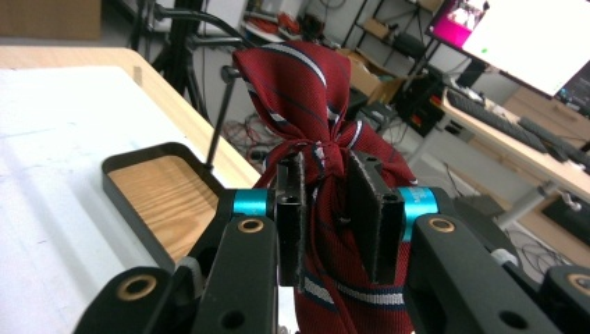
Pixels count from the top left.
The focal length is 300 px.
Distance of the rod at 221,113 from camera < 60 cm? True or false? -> True.
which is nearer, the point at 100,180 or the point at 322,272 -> point at 322,272
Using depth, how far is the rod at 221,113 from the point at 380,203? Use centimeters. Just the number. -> 25.9
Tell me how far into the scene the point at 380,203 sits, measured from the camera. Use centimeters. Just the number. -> 7.6
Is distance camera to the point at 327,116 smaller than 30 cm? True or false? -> True.
